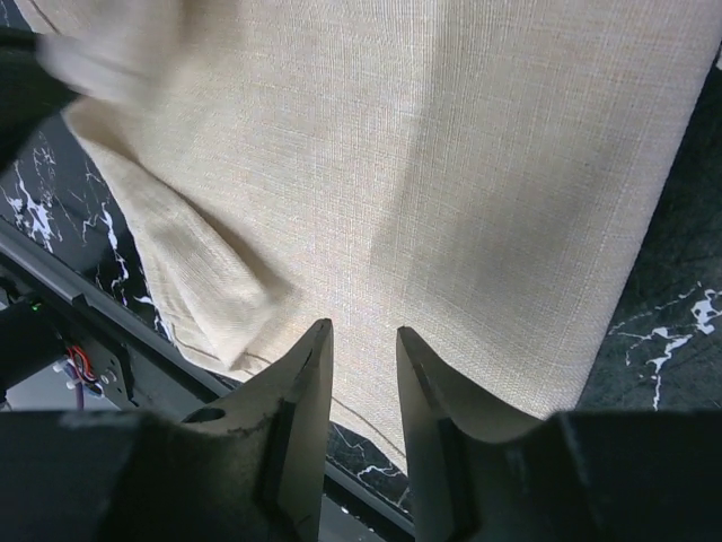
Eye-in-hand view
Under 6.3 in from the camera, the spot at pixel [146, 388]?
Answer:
Nope.
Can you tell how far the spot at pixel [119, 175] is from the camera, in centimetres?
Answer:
22.7 cm.
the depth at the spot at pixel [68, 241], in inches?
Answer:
13.0 in.
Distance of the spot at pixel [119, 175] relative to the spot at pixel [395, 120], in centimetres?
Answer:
16.0 cm.
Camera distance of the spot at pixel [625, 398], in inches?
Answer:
5.9 in.
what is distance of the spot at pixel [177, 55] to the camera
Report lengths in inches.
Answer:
7.1 in.
